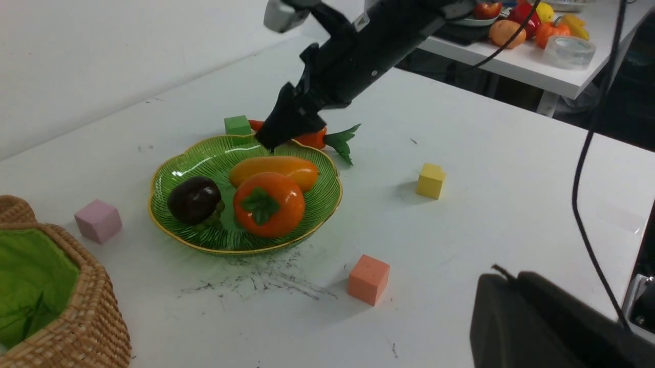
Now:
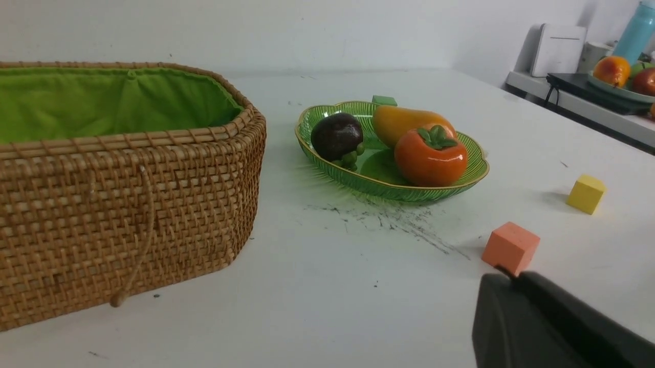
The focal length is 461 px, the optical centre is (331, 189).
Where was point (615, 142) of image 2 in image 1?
[458, 93]
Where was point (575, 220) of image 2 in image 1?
[424, 212]
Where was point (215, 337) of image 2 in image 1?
out of view
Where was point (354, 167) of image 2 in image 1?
[219, 226]
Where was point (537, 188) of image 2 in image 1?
[391, 184]
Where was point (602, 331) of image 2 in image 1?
on the gripper
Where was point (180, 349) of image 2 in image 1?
out of view
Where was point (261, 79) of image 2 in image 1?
[105, 120]
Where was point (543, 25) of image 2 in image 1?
out of view
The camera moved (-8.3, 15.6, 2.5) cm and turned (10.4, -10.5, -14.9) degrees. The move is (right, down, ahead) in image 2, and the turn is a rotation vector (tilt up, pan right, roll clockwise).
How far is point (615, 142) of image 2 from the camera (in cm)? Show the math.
Match in image 1: (458, 93)
Lens distortion: small
With the camera's turn undone = (458, 93) rotated by (-10.4, 10.5, 14.9) degrees = (563, 223)
Shift in y = 223 − 142 = 81 px
Pixels from centre = 223 − 189 = 34 px
Depth = (focal length × move down − pixels from centre × move ahead) ÷ shift = (461 × 15.6 − 34 × 2.5) ÷ 81 = (7191.6 − 85) ÷ 81 = 7106.6 ÷ 81 = 87.7 cm
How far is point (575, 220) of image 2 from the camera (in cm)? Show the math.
Match in image 1: (424, 212)
Lens distortion: small
With the camera's turn undone = (424, 212) rotated by (-10.4, 10.5, 14.9) degrees = (499, 338)
Shift in y = 338 − 220 = 118 px
Pixels from centre = 338 − 189 = 149 px
Depth = (focal length × move down − pixels from centre × move ahead) ÷ shift = (461 × 15.6 − 149 × 2.5) ÷ 118 = (7191.6 − 372.5) ÷ 118 = 6819.1 ÷ 118 = 57.8 cm
